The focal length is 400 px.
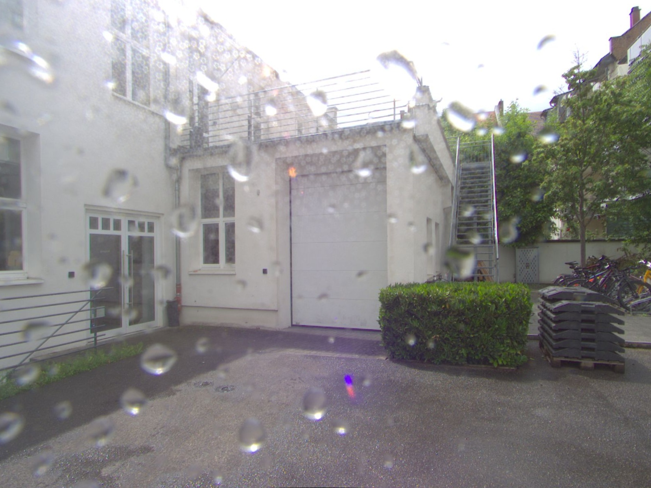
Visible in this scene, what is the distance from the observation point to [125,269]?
844 cm

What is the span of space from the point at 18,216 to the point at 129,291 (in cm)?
255

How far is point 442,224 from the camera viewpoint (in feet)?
41.5

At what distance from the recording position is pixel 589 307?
518 cm

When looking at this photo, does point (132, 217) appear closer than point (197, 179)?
Yes

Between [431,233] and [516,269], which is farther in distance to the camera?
[516,269]

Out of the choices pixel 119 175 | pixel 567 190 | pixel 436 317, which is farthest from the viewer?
pixel 567 190

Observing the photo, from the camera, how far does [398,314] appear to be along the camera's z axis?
18.5ft

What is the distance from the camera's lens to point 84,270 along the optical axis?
24.3ft

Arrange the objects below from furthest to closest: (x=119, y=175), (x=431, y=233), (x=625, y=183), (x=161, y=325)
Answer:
1. (x=625, y=183)
2. (x=431, y=233)
3. (x=161, y=325)
4. (x=119, y=175)

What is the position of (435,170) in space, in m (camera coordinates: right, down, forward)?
(2.92, -1.90, 10.81)

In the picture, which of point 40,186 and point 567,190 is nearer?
point 40,186

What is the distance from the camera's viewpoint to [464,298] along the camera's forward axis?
5371 mm

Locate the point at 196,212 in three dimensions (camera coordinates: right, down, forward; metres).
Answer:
(-3.19, -0.75, 9.83)

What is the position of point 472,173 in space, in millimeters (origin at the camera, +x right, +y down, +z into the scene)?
(5307, -2460, 14639)

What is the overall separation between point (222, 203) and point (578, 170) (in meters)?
10.1

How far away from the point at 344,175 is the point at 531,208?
429 inches

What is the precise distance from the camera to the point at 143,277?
10.0 metres

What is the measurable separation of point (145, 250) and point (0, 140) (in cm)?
373

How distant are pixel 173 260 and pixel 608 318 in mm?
8584

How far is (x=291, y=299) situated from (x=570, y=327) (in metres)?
5.67

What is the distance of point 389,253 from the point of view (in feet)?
27.6

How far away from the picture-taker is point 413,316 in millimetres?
5802
